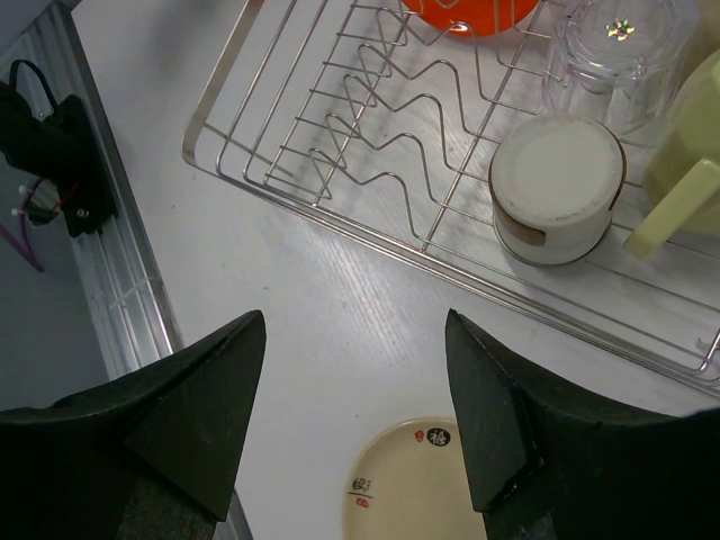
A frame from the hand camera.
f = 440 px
Turning the photo upside down by spinning it 180 degrees, on which side would the cup at 558,171 appear, left or right? left
If I crop the image to keep only what lies left of the gripper, will the cup at 558,171 still be in the crop? no
